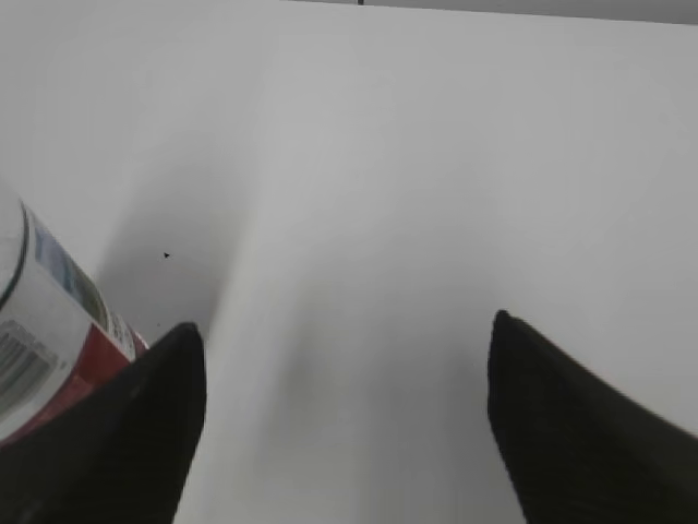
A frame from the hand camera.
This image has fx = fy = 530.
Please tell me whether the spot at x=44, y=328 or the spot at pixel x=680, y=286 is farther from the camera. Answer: Probably the spot at pixel x=680, y=286.
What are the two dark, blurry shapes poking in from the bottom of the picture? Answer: The gripper's fingers
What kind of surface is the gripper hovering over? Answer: A smooth, plain white or light grey surface
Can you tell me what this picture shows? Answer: Two dark gripper fingers reach over a mostly empty pale surface, with part of a white and red labelled object at the left edge.
